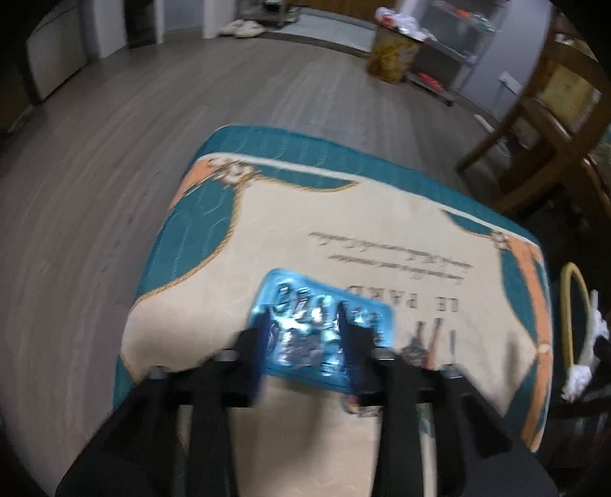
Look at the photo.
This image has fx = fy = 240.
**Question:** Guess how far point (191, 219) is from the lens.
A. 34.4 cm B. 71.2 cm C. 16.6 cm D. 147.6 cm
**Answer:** C.

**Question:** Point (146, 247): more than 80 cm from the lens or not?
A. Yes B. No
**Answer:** B.

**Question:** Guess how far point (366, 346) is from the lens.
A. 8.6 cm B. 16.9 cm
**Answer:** A.

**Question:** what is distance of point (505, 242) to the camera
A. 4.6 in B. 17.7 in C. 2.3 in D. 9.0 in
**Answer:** D.

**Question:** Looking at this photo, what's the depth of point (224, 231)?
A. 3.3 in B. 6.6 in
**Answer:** B.

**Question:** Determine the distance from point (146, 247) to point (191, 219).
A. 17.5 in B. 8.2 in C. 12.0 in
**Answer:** C.

